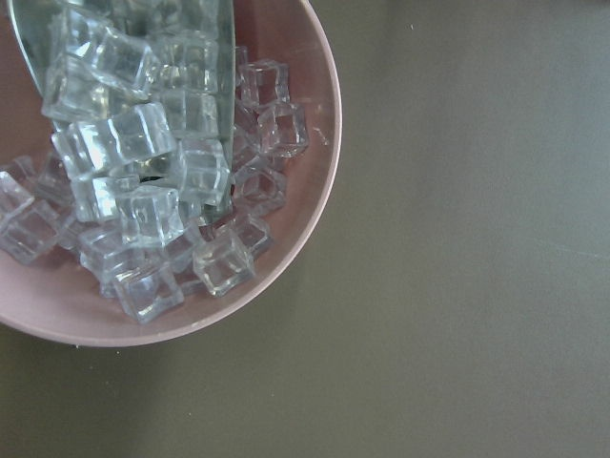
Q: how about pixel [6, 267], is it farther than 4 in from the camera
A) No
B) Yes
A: B) Yes
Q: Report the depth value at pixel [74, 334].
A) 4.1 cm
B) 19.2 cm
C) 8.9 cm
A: B) 19.2 cm
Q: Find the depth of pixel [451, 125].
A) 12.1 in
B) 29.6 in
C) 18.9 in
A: A) 12.1 in
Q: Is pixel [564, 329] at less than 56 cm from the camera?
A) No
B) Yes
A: B) Yes
